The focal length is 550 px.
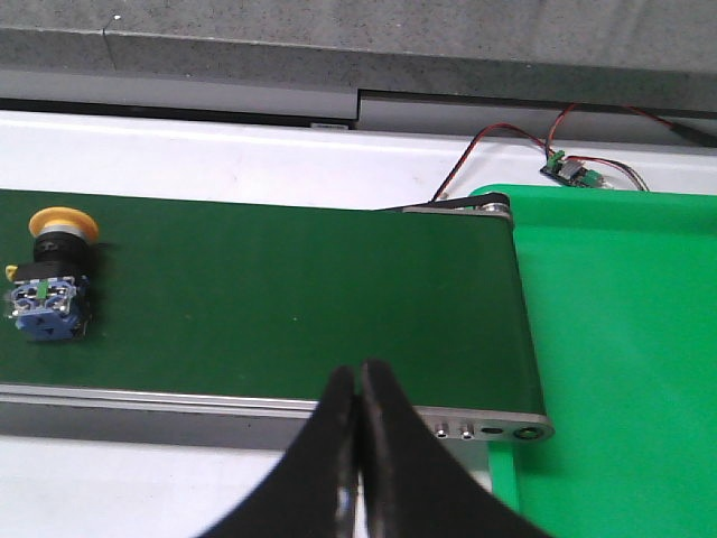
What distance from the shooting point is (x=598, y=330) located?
0.408m

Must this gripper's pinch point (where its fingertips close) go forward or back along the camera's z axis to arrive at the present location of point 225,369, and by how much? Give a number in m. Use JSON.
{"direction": "forward", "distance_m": 0.191}

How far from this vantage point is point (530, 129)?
21.94 inches

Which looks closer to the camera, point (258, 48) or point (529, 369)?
point (529, 369)

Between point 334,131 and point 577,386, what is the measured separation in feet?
1.077

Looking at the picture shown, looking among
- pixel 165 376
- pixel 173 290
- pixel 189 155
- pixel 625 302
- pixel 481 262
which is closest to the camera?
pixel 165 376

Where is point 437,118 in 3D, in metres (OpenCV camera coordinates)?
(0.083, -0.138, 0.555)

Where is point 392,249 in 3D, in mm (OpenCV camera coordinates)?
(25, -4, 369)

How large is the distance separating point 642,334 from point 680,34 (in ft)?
1.008

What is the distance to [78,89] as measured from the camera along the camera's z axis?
54.2 centimetres

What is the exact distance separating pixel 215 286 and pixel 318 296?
6.5 centimetres

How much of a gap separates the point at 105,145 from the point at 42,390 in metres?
0.294

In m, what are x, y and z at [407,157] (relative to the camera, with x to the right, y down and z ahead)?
(0.051, -0.096, 0.535)

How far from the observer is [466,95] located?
538mm

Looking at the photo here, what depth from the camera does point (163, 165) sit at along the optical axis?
1.678 feet

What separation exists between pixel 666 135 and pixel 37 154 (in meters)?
0.607

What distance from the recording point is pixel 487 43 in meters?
0.501

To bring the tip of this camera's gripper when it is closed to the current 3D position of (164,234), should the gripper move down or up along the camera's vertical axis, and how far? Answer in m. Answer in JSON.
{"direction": "up", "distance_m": 0.046}

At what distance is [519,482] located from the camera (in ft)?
1.091

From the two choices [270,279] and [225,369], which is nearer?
[225,369]

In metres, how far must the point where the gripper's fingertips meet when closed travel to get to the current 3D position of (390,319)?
0.217

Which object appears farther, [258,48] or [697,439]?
[258,48]

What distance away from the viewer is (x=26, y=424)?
1.108 feet

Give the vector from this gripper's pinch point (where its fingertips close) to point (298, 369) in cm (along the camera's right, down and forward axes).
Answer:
(-3.5, 3.2, 19.3)

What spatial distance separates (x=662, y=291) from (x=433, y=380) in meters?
0.238

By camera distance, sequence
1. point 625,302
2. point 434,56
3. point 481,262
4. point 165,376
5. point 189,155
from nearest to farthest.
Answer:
point 165,376 → point 481,262 → point 625,302 → point 434,56 → point 189,155

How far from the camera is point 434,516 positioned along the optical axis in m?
0.063
